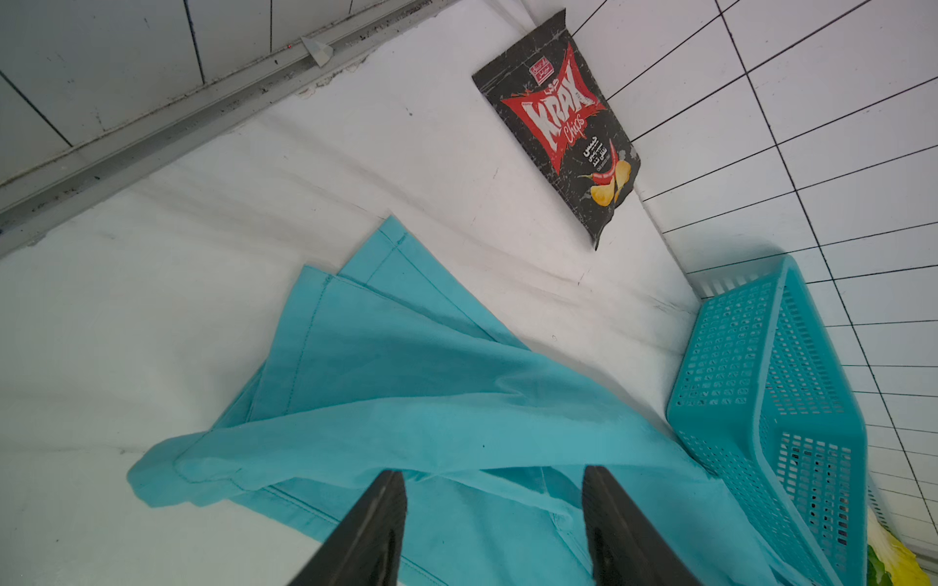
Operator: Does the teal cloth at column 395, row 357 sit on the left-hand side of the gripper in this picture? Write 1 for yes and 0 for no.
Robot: 1
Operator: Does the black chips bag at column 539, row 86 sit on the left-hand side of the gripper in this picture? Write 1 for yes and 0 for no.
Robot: 0
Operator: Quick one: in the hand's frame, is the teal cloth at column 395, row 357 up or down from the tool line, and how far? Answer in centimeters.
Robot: In gripper coordinates, the vertical correction needed to align with the teal cloth at column 395, row 357 is 5 cm down.
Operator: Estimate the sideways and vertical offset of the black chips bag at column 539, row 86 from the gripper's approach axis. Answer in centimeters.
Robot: You'd move 6 cm to the right and 11 cm up.
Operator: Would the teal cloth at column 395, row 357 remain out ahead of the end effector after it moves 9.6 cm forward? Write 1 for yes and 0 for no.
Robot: 1
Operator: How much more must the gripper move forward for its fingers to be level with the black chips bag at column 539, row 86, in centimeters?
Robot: It's 33 cm.
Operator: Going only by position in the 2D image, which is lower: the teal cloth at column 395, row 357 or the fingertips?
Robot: The fingertips are lower in the 2D image.
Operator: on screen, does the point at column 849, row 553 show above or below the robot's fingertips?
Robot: In the image, the point at column 849, row 553 is below the robot's fingertips.
